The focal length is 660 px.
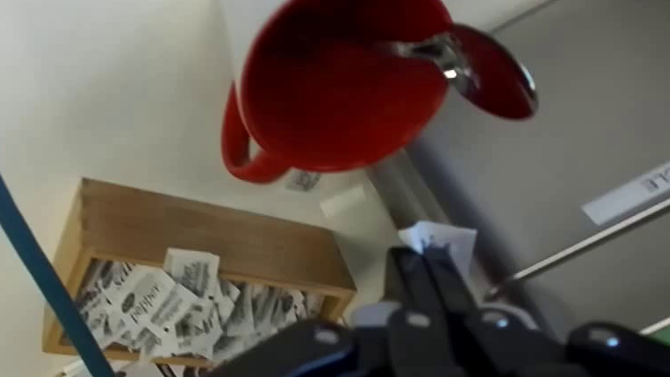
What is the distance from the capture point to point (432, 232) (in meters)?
0.17

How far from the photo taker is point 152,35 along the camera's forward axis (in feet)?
1.13

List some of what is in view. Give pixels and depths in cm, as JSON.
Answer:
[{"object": "wooden box", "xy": [212, 226], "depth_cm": 40.8}, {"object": "small white sachet", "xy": [453, 242], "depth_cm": 16.9}, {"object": "steel recycling bin", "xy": [568, 98], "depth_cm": 35.8}]

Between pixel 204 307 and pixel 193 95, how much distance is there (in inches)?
4.87

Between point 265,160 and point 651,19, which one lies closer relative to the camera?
point 265,160

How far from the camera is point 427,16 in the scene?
266 mm

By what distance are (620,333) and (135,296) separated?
11.61 inches

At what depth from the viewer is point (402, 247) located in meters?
0.17

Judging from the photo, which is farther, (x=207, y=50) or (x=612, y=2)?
(x=612, y=2)

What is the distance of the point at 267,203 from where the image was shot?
442 millimetres

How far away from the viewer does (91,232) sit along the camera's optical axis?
0.35m

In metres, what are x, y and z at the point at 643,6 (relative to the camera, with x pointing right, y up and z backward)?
(0.169, 0.099, -0.378)

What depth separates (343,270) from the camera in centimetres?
43.9

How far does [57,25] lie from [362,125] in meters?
0.16

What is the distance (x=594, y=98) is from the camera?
1.152 feet

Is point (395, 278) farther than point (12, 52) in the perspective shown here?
No

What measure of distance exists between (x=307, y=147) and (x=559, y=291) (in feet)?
0.43

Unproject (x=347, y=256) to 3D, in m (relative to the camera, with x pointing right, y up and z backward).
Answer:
(0.009, -0.052, -0.500)
